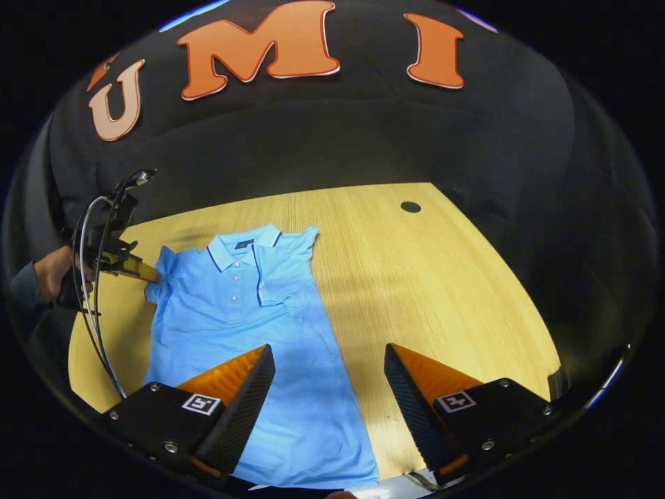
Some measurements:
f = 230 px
Between pixel (x=419, y=400) and pixel (x=391, y=227), the one closer to the camera is pixel (x=419, y=400).
Relative to the camera, pixel (x=452, y=271) sits at a depth of 14 inches.
Of pixel (x=403, y=386) and pixel (x=335, y=285), the one sitting further away is pixel (x=335, y=285).
